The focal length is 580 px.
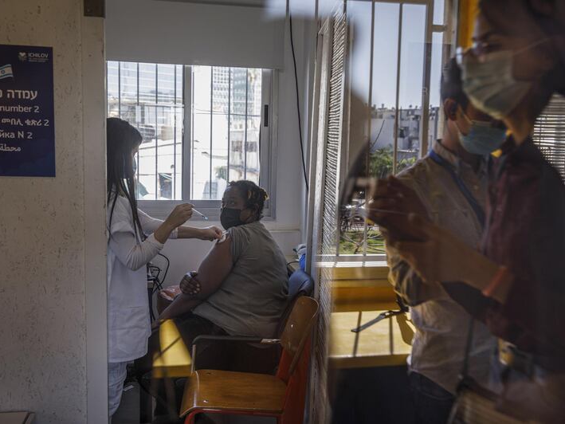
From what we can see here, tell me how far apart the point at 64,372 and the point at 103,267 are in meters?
0.40

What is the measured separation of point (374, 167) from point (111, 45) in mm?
2806

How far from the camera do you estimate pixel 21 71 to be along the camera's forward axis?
1.84 m

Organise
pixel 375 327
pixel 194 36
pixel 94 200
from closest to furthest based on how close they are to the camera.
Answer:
1. pixel 375 327
2. pixel 94 200
3. pixel 194 36

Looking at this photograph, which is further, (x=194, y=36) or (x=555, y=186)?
(x=194, y=36)

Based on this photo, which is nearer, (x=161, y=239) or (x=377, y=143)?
(x=377, y=143)

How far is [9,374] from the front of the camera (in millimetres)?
1974

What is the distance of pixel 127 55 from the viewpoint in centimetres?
336

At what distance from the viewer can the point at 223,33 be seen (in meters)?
3.45

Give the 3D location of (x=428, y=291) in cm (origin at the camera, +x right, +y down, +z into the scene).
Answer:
(22, 12, 86)

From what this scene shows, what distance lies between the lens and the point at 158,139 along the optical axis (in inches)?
139

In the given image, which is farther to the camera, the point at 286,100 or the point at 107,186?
the point at 286,100

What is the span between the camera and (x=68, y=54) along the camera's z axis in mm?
1858

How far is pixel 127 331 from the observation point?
217 centimetres

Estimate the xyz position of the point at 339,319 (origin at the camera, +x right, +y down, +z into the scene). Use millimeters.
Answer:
(109, 205, 1103)

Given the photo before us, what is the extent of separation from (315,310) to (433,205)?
117cm

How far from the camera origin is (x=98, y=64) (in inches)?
73.6

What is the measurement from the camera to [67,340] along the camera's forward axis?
1.98 m

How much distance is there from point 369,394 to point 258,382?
123 centimetres

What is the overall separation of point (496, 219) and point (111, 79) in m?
3.04

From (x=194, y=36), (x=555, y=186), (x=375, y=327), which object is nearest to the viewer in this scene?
(x=555, y=186)

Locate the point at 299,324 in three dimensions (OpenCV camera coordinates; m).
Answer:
(0.06, 0.40, 2.05)

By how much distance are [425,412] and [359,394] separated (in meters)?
0.15
